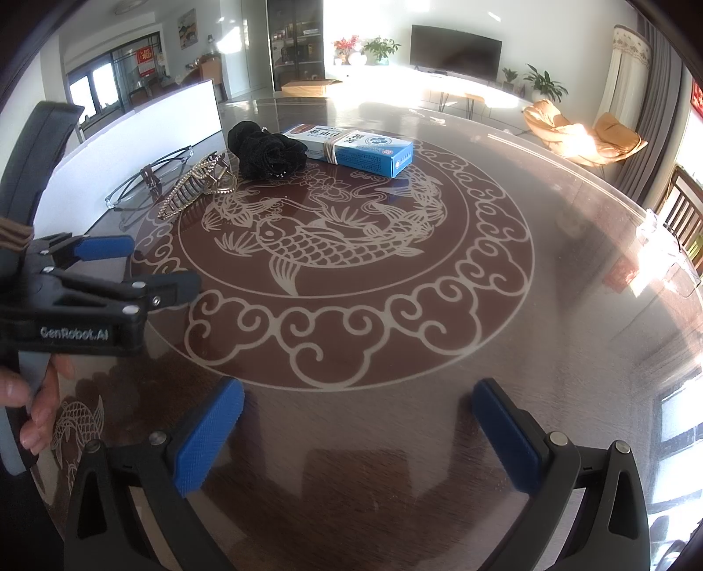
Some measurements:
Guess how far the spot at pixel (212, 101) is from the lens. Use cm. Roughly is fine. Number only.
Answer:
30
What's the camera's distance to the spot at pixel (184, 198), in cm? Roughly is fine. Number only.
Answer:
21
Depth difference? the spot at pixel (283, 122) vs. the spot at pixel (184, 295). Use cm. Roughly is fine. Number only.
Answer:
22
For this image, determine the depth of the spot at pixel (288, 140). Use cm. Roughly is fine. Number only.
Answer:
21
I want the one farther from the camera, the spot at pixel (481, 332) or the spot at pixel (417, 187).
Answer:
spot at pixel (417, 187)
